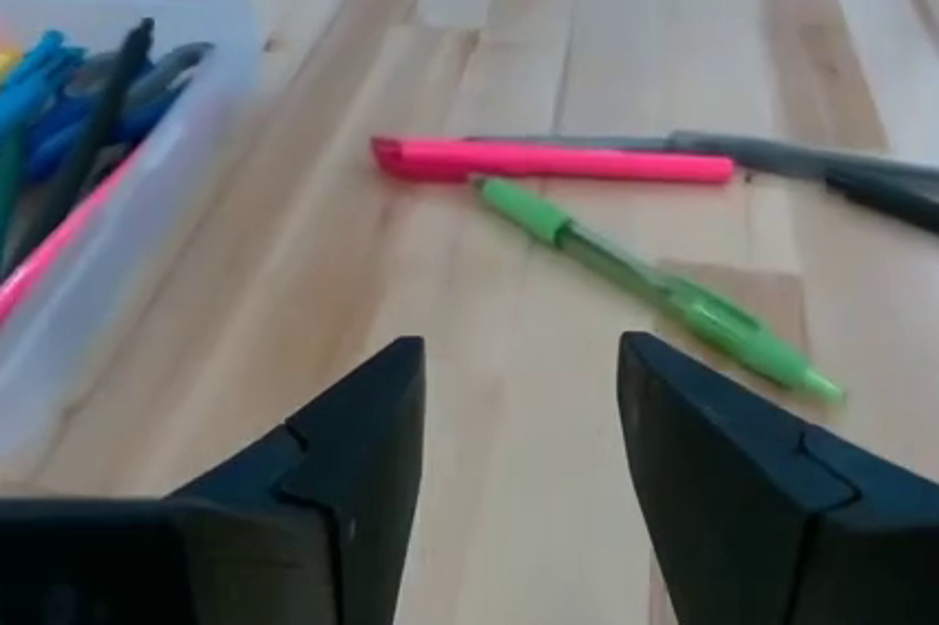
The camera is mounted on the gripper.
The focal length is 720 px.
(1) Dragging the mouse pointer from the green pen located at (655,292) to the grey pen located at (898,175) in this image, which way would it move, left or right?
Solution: right
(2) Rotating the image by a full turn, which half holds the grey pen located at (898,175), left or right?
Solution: right
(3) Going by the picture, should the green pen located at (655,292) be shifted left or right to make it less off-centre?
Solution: left
